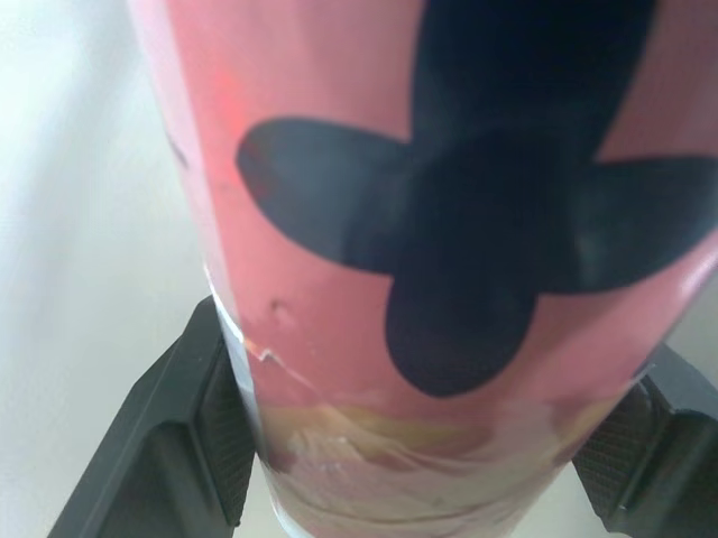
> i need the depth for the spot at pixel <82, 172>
14.2 cm.
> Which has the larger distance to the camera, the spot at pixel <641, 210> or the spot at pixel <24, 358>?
The spot at pixel <24, 358>.
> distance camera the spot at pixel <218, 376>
6.2 cm.
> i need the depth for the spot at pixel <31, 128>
14.7 cm.
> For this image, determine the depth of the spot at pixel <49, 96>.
14.9 cm.
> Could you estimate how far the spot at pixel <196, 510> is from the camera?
6.2 cm.
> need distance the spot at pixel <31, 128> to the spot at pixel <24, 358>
7.7 cm.
